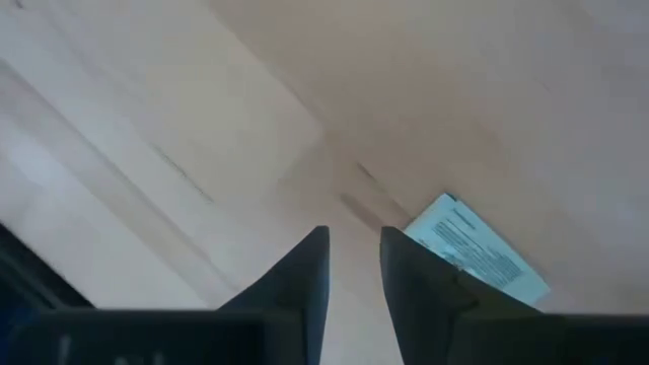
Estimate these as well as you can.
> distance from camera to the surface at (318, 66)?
13.7 cm
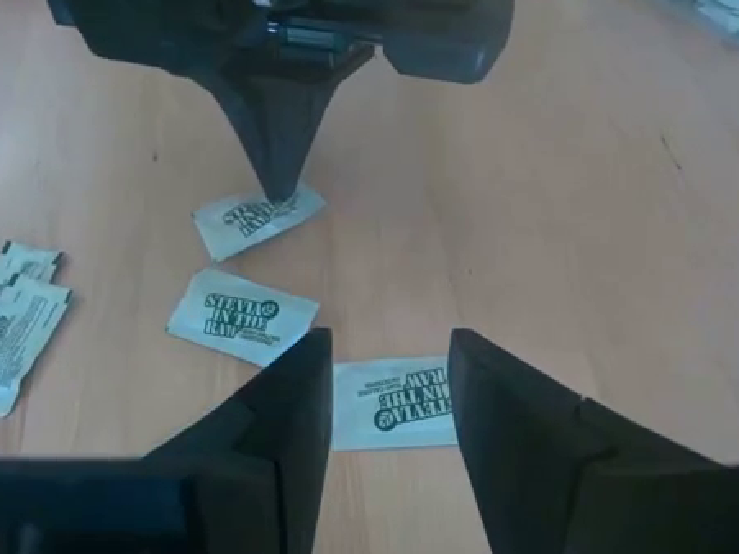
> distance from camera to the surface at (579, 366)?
21.4 cm
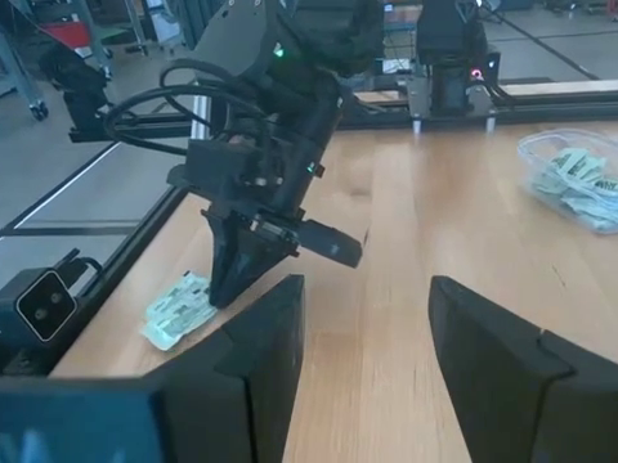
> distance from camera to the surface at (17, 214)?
245.2 cm
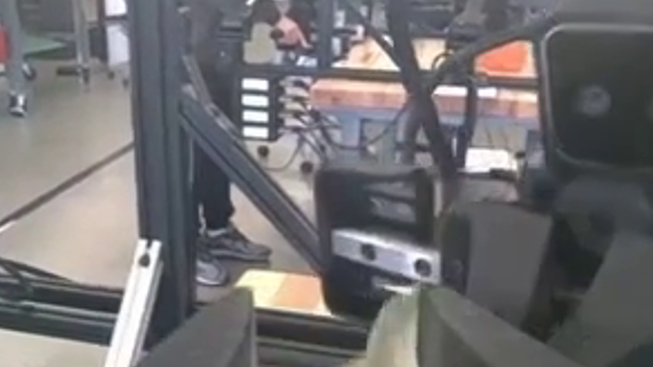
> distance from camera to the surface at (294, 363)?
61.2 cm
